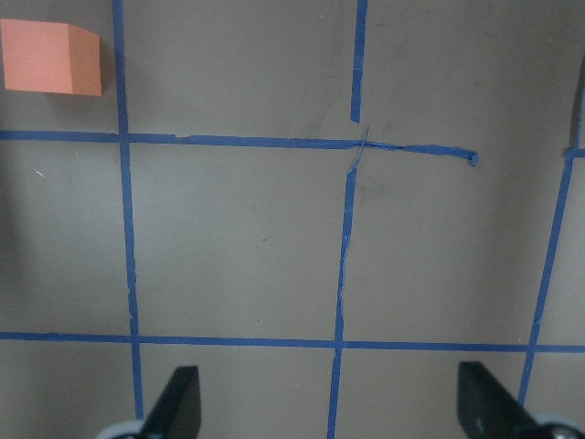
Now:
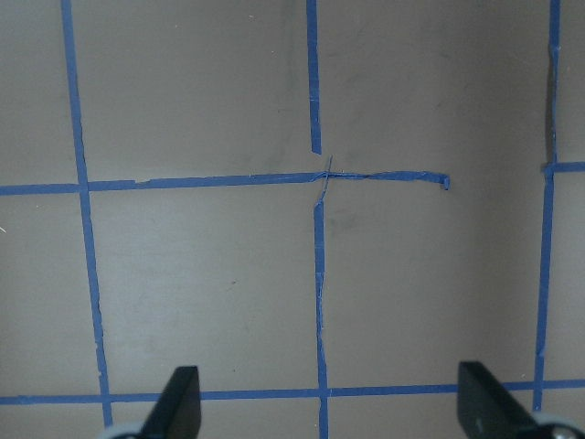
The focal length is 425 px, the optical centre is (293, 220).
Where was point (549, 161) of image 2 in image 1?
[571, 146]
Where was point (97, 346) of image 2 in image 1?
[129, 290]
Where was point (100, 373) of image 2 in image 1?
[130, 316]
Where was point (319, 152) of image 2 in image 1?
[357, 120]
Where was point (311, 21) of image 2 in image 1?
out of view
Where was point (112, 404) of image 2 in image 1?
[141, 345]
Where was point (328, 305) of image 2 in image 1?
[351, 266]
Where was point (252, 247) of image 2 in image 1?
[285, 207]
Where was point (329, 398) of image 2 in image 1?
[343, 349]
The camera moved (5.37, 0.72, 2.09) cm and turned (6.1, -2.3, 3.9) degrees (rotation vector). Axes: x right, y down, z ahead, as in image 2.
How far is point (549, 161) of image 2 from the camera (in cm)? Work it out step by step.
Match in image 1: (571, 146)
Lens distortion: small
With the camera's turn undone = (571, 146) rotated by (-6.1, 2.3, -3.9) degrees = (587, 171)
Disparity in x = 587 − 549 = 38 px
Pixels from centre = 587 − 293 = 294 px
Depth = (focal length × move right − pixels from centre × move ahead) ÷ disparity = (425 × 5.37 − 294 × 2.09) ÷ 38 = (2282.25 − 614.46) ÷ 38 = 1667.79 ÷ 38 = 43.9 cm
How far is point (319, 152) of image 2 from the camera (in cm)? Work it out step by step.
Match in image 1: (357, 120)
Lens distortion: small
With the camera's turn undone = (357, 120) rotated by (-6.1, 2.3, -3.9) degrees = (368, 162)
Disparity in x = 368 − 319 = 49 px
Pixels from centre = 368 − 293 = 75 px
Depth = (focal length × move right − pixels from centre × move ahead) ÷ disparity = (425 × 5.37 − 75 × 2.09) ÷ 49 = (2282.25 − 156.75) ÷ 49 = 2125.5 ÷ 49 = 43.4 cm
